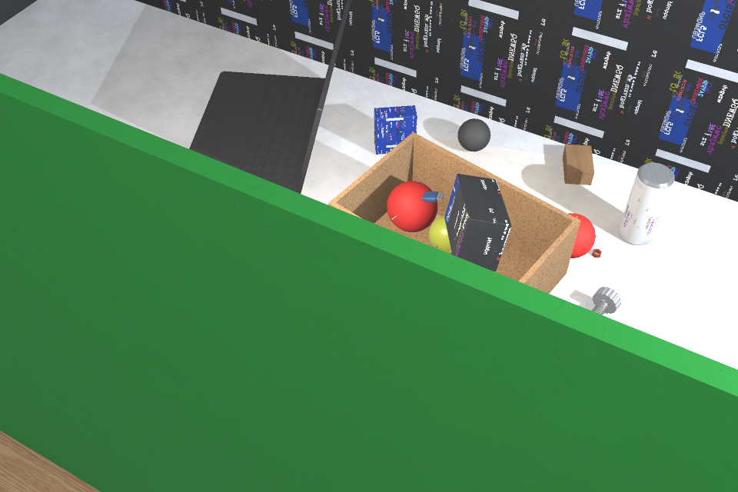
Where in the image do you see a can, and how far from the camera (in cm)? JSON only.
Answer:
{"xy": [646, 203], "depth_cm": 119.1}

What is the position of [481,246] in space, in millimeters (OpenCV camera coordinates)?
(153, 1, 1096)

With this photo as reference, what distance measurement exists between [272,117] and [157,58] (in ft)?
1.038

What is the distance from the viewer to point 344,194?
117.9cm

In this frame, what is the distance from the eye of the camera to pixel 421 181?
131.7cm

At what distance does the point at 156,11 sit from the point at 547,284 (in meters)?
1.056

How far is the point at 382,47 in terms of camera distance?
1.862m

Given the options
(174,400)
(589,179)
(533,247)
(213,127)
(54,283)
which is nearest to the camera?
(54,283)

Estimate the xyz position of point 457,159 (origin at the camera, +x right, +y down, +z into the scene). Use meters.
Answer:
(0.135, -0.131, 1.223)

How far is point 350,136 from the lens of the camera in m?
1.442

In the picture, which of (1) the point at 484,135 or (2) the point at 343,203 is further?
(1) the point at 484,135

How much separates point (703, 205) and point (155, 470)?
1.002 meters

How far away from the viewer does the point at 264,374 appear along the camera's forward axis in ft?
2.766

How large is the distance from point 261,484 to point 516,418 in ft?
1.818

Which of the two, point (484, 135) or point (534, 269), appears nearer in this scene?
point (534, 269)

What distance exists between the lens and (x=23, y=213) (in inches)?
34.36

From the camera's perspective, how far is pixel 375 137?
1389 millimetres

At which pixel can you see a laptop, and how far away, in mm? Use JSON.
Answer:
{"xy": [266, 121], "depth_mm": 1452}

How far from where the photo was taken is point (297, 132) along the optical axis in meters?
1.432
